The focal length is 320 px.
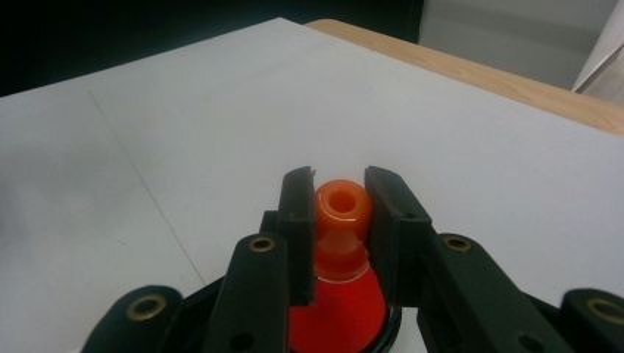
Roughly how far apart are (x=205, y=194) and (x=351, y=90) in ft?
0.593

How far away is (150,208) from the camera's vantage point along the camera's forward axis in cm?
21.7

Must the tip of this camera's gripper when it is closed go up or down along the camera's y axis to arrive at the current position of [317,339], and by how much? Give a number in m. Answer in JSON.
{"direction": "down", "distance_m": 0.063}

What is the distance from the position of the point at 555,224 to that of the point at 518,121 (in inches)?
4.48

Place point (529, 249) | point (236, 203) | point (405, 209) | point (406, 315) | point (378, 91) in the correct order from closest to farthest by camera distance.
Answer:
point (405, 209)
point (406, 315)
point (529, 249)
point (236, 203)
point (378, 91)

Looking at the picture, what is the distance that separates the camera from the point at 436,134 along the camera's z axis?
260 mm

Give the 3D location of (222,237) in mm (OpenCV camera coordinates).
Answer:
(-54, 38, 195)

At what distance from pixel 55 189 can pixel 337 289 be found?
0.737 ft

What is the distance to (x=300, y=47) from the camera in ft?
1.347

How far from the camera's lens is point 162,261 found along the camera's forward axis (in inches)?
7.27

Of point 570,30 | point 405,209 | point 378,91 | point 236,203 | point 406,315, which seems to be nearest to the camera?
point 405,209

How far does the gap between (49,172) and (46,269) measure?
102mm

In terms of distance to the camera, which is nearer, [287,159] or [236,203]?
[236,203]

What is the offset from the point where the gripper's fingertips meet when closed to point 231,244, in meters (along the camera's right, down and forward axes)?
(-0.056, 0.035, 0.078)

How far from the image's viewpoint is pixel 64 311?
16.5 centimetres

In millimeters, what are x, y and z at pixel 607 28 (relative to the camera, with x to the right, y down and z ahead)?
(1090, -544, 1176)

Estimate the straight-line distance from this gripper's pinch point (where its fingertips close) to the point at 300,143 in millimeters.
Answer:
154

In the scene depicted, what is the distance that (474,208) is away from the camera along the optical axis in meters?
0.200

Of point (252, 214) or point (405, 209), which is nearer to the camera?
point (405, 209)

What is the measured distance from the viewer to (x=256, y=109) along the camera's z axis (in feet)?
1.001

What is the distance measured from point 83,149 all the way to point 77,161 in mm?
17

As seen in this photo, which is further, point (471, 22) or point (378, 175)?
point (471, 22)

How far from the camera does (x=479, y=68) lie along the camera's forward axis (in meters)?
0.388

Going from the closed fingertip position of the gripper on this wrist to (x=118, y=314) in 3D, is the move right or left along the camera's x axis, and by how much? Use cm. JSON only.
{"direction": "left", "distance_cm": 4.2}

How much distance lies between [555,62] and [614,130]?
4.463ft

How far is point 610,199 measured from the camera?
0.199 m

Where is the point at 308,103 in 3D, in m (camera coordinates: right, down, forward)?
(-0.003, -0.070, 0.307)
